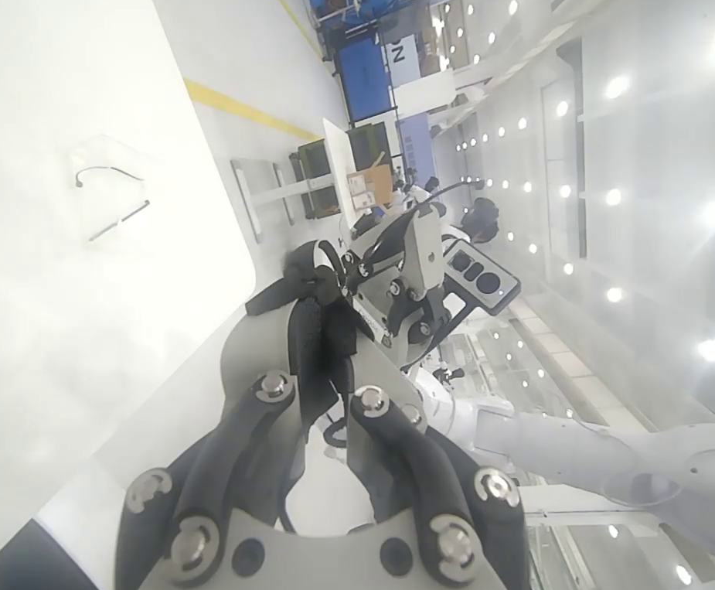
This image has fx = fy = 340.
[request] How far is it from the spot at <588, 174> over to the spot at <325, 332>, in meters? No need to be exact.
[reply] approx 6.67 m
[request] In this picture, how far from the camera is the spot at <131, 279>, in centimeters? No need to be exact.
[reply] I'd say 33 cm.
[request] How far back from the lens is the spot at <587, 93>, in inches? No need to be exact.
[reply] It's 214 in away.
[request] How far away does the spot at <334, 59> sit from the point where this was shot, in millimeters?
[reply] I'd say 5334 mm.
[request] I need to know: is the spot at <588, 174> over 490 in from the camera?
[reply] no
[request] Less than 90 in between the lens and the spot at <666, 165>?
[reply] no
